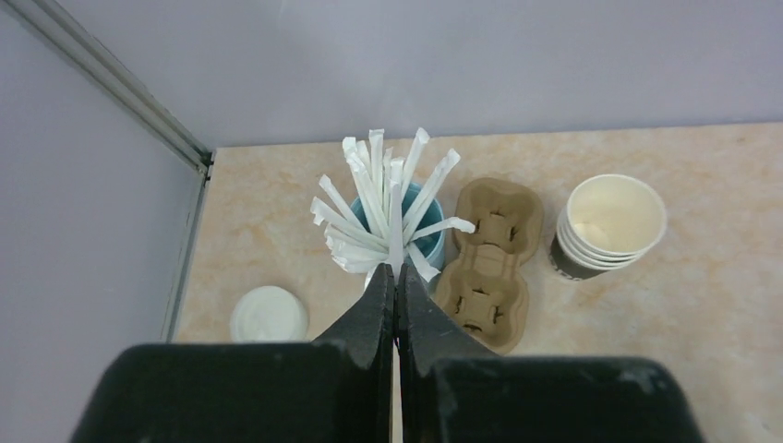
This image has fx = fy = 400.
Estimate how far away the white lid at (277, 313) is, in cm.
51.9
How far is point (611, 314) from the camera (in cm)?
50.3
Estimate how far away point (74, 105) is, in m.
0.471
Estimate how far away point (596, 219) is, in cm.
44.0
